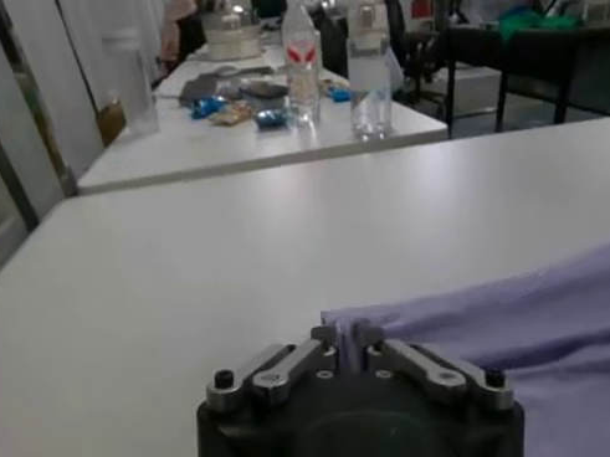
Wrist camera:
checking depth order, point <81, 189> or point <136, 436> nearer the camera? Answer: point <136, 436>
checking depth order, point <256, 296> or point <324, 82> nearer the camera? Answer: point <256, 296>
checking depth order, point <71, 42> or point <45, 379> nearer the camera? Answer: point <45, 379>
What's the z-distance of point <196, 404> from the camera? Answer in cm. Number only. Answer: 24.7
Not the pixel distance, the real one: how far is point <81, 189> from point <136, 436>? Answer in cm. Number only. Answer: 47.1
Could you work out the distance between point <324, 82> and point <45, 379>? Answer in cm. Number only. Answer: 99.8
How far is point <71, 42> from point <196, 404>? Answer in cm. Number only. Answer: 296.3
